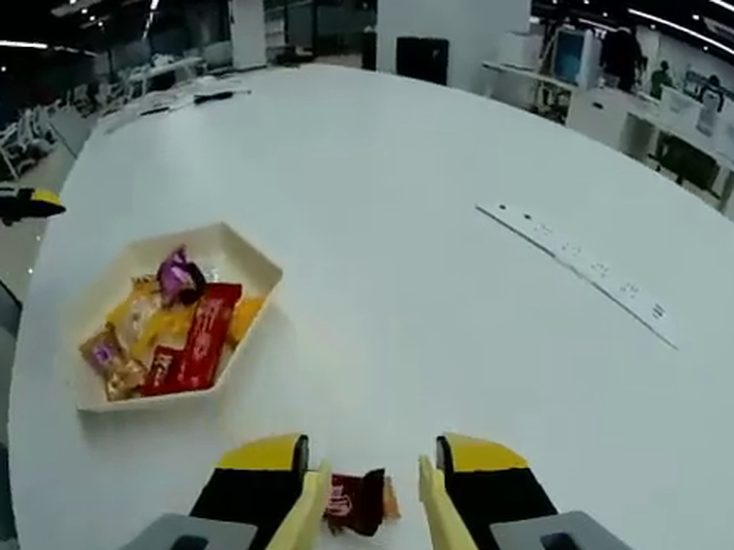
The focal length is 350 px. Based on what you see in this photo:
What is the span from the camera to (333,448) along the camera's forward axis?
0.199 meters

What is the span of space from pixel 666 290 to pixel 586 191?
23.7cm

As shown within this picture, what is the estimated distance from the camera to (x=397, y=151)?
573 mm

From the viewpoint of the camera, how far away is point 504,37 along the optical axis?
79.63 inches

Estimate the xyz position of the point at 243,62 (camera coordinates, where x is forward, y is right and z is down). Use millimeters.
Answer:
(4944, -2105, -3600)

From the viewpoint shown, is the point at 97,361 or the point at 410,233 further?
the point at 410,233

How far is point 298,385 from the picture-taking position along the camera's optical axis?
0.235m

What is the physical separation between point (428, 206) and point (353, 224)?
102mm

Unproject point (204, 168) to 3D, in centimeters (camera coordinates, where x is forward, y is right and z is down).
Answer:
(53.9, -27.6, -18.3)

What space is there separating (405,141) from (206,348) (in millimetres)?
519

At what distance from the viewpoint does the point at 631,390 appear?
8.50 inches

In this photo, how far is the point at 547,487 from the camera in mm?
170

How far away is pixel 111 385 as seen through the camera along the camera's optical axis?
0.654ft

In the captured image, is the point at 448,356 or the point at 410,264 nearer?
the point at 448,356

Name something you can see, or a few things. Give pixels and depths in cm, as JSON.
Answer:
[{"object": "long white strip", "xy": [582, 266], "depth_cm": 33.6}, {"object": "packet", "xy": [360, 502], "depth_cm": 15.1}, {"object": "tray", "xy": [248, 268], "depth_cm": 30.8}]

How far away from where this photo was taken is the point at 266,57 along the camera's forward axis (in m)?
5.104

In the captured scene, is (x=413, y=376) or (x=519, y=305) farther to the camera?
(x=519, y=305)

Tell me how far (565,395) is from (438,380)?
9.9 centimetres
